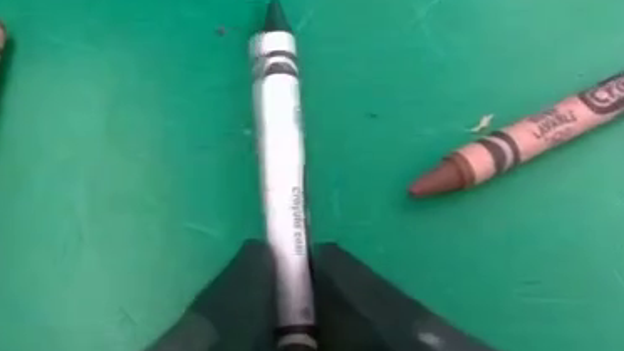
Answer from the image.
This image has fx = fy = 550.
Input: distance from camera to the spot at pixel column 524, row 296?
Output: Roughly 11.5 cm
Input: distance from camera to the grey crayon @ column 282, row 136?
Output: Roughly 11.5 cm
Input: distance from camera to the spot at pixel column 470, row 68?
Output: Roughly 13.3 cm
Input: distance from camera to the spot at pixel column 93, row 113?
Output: Roughly 12.1 cm
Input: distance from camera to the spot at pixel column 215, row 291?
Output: Roughly 8.1 cm
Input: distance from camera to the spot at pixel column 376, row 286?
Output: Roughly 8.5 cm
